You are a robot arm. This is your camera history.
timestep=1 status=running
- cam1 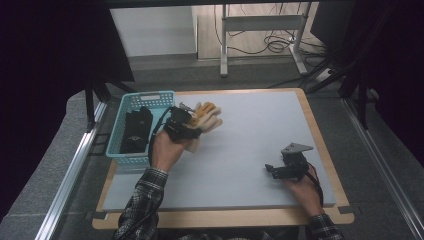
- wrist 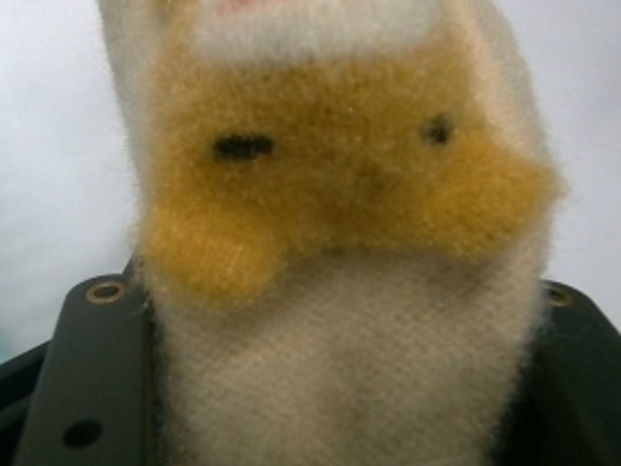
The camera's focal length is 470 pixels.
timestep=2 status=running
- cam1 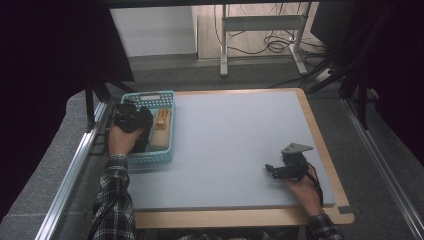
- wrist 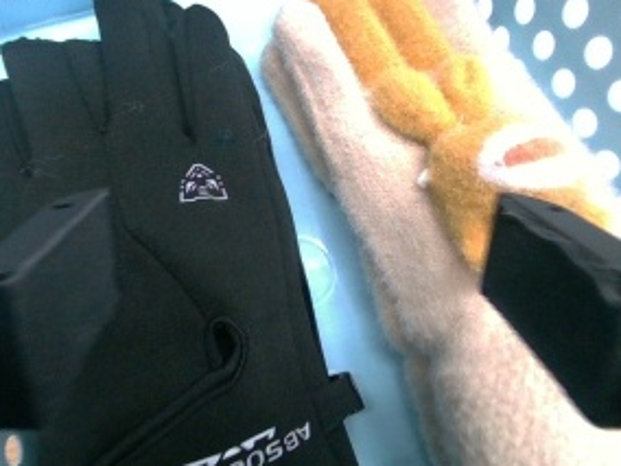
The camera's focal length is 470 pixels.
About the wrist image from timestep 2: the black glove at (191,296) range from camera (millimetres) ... 129
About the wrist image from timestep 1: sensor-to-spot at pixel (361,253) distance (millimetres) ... 61
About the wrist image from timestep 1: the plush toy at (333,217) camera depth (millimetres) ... 59
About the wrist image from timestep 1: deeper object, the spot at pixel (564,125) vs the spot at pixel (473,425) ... spot at pixel (564,125)
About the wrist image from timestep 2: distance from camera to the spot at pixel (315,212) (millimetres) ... 174
